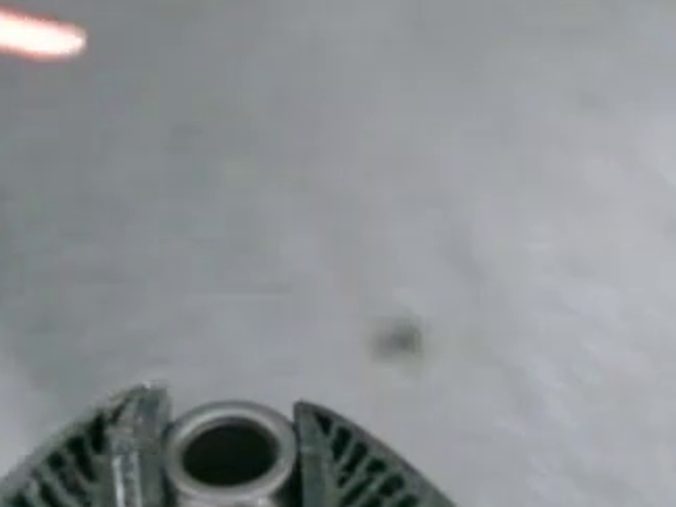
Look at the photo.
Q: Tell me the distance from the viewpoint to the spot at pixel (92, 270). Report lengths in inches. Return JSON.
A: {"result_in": 9.8}
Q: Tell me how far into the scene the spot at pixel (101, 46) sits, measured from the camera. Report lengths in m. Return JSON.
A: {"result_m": 0.237}
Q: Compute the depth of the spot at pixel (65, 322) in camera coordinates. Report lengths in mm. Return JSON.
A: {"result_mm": 249}
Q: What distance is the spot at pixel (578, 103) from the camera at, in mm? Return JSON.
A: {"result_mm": 265}
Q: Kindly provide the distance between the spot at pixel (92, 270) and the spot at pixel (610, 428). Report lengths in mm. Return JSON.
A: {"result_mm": 160}
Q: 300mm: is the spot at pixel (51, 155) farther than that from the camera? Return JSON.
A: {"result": false}
